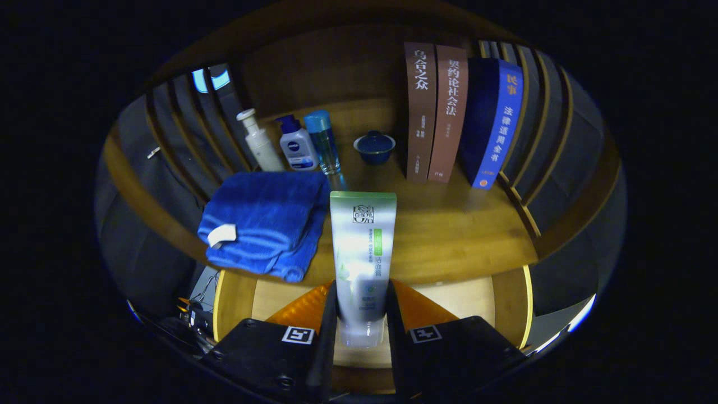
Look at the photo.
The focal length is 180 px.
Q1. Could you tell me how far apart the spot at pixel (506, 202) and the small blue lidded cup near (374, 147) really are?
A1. 10.3 in

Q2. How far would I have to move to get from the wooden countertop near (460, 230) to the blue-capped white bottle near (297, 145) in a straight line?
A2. 12.5 in

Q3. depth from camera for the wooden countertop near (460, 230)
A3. 9.3 in

